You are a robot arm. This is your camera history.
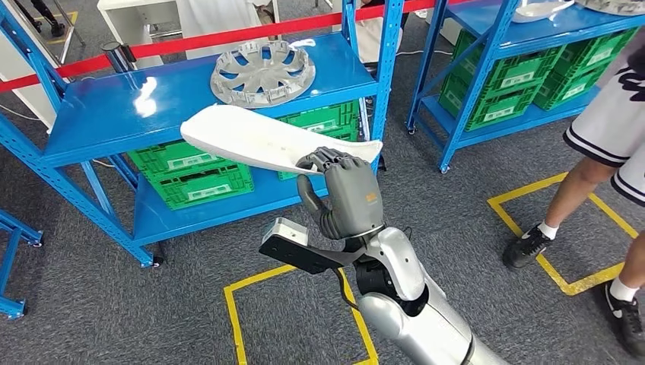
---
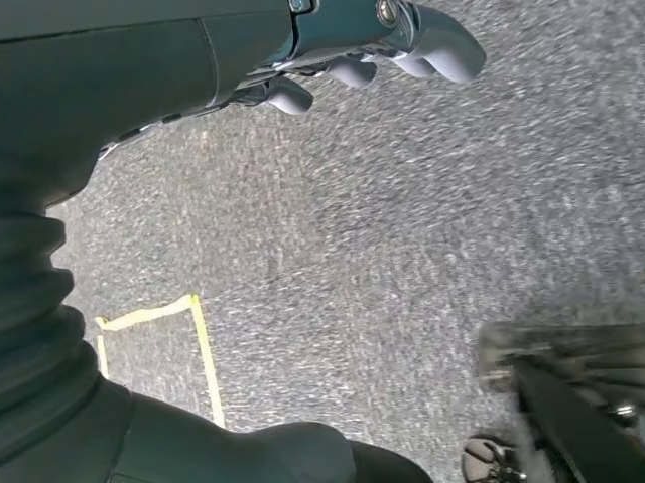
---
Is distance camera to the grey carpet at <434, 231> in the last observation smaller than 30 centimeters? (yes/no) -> no
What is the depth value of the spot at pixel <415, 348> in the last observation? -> 61.6 centimeters
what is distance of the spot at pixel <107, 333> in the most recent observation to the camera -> 112.6 centimeters
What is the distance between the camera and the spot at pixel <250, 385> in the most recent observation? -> 81.7 centimeters
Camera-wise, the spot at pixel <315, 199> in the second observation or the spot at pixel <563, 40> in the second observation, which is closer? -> the spot at pixel <563, 40> in the second observation
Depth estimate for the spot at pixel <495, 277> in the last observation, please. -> 55.0 centimeters
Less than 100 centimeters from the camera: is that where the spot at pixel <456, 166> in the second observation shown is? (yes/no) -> yes
